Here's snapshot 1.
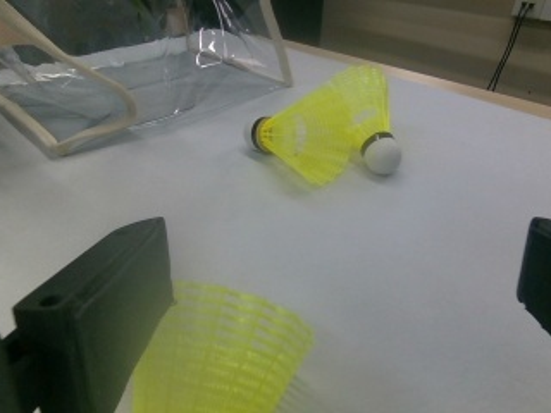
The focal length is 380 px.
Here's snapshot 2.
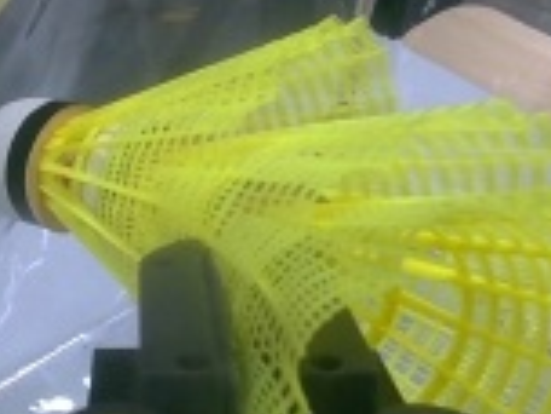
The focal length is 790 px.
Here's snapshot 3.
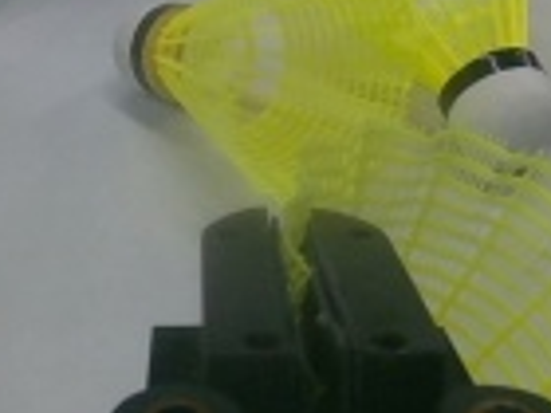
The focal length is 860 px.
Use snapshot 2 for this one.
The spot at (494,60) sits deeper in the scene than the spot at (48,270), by 14.7cm.
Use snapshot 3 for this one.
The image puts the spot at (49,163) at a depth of 23.1cm.
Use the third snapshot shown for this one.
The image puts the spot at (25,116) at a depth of 24.6cm.
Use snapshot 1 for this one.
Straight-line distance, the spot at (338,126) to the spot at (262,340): 19.4cm.
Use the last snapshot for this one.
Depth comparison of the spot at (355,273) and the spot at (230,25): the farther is the spot at (230,25).
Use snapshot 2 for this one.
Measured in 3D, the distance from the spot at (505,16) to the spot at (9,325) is 35.9cm.
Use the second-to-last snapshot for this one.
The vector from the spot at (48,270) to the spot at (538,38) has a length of 32.4cm.
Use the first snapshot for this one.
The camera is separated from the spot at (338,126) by 27.3cm.
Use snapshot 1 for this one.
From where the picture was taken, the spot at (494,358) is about 15.1cm away.
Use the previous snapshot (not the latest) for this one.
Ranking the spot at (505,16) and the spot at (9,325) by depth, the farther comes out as the spot at (505,16).
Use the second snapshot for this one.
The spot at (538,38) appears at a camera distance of 49.8cm.
